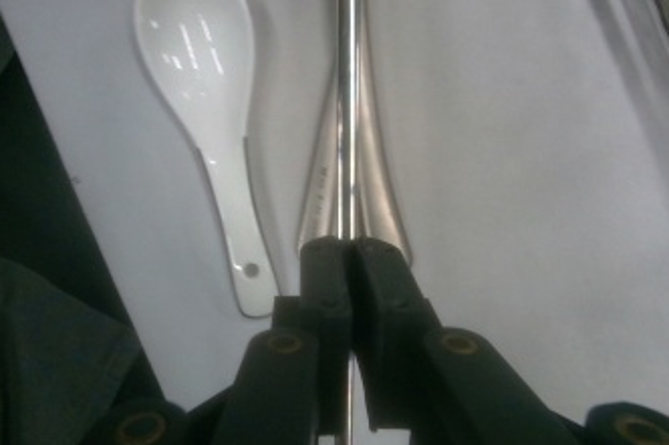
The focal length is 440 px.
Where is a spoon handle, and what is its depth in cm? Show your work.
Position in the image: (256, 288)
Edges: (222, 149), (262, 315)
Apparent span = √((262 − 222)² + (315 − 149)²) = 171 px
Real span ≈ 6.6 cm
Distance from the camera = focal length × real span ÷ apparent span = 440 × 6.6 ÷ 171 = 17.0 cm
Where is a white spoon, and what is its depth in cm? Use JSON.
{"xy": [194, 33], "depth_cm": 16.2}
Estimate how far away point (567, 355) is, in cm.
18.3
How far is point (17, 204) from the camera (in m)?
0.225
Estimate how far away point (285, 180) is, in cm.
17.8
